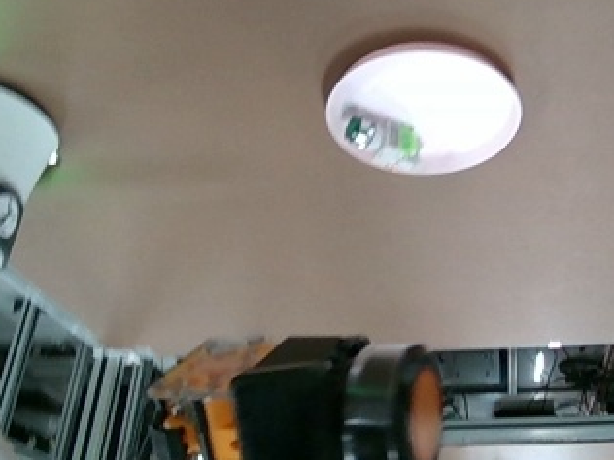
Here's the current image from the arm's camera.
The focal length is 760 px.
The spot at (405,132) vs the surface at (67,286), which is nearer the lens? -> the spot at (405,132)
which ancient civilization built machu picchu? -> machu picchu was built by the inca.
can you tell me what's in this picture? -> a tan tabletop with a round, pale dish holding a small clear and green item, with a black and orange gripper at the bottom and metal framing around the edges.
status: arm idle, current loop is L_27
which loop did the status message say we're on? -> the status message says the current loop is L_27.
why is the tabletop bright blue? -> it's not blue, it's tan.
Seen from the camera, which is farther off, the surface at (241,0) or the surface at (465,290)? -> the surface at (465,290)
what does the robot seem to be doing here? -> it's probably handling a small clear item at a table, though the exact task isn't clear.
